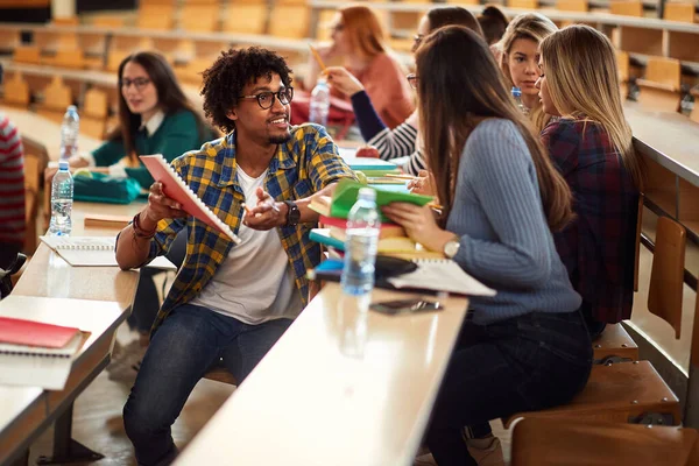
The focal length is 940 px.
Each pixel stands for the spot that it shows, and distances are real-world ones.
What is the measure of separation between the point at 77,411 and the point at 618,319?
1972 mm

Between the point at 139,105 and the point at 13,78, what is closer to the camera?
the point at 139,105

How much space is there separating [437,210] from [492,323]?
35cm

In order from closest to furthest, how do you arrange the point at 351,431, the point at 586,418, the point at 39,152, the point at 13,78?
the point at 351,431
the point at 586,418
the point at 39,152
the point at 13,78

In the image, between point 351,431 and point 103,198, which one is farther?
point 103,198

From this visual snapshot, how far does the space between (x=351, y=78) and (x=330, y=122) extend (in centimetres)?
116

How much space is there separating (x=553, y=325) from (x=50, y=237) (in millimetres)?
1550

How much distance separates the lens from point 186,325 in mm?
2520

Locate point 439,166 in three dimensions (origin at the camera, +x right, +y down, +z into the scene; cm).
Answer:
(20, -15, 211)

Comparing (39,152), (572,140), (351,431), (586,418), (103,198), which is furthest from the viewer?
(39,152)

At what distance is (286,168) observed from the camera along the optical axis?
8.73ft

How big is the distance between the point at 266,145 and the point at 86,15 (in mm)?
9864

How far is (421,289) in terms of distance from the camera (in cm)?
197

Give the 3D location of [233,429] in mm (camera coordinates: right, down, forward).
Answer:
(-175, 296, 1412)

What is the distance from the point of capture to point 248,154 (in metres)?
2.72

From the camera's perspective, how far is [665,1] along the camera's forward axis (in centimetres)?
595

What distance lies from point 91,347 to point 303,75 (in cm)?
610

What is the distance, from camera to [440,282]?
1.91m

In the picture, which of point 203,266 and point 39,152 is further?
point 39,152

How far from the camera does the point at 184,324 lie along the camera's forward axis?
8.29 ft

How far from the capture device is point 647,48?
6566 millimetres

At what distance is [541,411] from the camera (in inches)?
80.7

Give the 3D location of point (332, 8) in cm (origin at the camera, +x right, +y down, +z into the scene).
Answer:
(-16, -206, 862)
